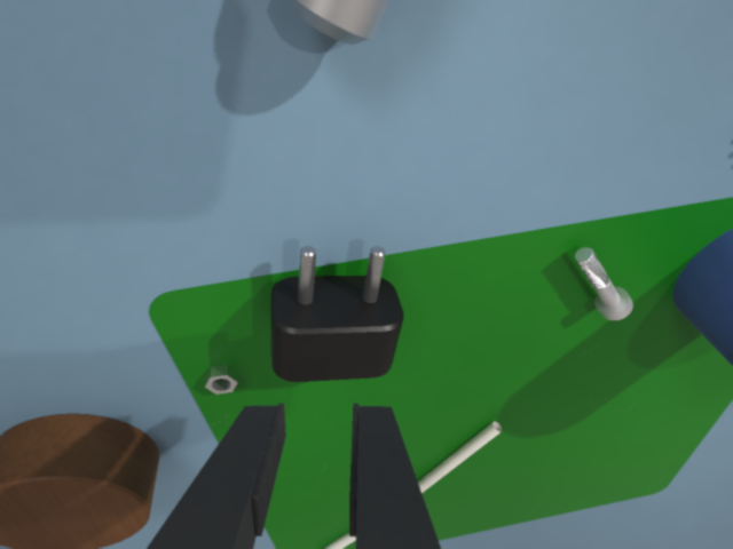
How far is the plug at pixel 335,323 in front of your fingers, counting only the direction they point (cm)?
2.8 centimetres
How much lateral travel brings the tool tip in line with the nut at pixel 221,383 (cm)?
left: 4.1 centimetres
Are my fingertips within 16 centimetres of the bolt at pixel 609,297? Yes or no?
yes
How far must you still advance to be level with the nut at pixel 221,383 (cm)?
5.6 centimetres
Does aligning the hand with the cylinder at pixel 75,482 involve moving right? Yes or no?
no
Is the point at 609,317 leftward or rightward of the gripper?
right
